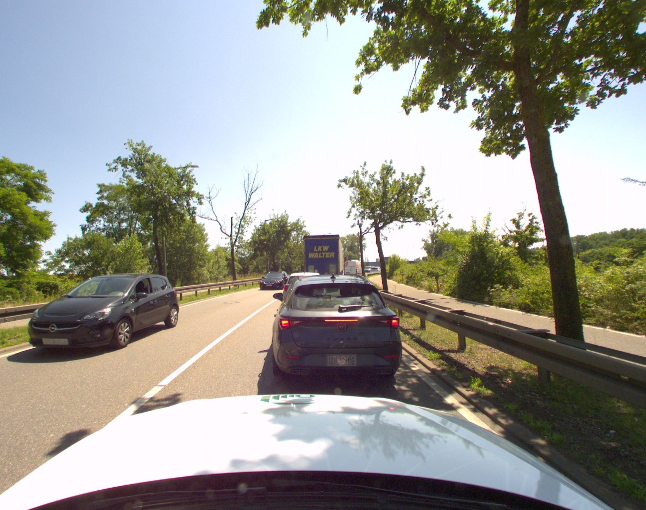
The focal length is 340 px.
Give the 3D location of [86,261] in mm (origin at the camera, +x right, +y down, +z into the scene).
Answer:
(-21178, 526, 27490)

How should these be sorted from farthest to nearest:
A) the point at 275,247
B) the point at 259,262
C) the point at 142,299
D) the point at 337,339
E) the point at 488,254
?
1. the point at 259,262
2. the point at 275,247
3. the point at 488,254
4. the point at 142,299
5. the point at 337,339

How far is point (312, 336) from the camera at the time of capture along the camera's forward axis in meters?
3.99

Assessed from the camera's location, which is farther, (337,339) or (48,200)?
(48,200)

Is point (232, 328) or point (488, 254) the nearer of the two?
point (232, 328)

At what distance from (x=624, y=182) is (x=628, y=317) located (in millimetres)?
7867

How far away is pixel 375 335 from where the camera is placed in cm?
398

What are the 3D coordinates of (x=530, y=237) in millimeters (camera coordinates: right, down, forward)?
(9809, -777, 17548)

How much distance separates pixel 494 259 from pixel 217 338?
416 inches

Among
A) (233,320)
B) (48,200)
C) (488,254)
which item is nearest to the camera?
(233,320)

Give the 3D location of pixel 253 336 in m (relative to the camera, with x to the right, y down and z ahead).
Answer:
(-1.68, 1.88, 7.64)

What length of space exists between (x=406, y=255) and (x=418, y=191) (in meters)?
20.6

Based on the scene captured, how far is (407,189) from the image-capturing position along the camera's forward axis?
13.9m

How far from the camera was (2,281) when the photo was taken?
652 inches

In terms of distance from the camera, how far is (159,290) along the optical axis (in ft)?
28.8

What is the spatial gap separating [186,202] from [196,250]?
11268 millimetres

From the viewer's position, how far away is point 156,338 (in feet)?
22.9

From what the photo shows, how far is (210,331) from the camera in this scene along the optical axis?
8.02m

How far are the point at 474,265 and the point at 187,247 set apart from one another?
74.7 ft

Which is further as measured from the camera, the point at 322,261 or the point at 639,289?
the point at 322,261

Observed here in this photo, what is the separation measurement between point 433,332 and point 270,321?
4.74 m

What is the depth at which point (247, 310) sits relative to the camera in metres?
12.4

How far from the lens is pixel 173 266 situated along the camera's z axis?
88.8 ft
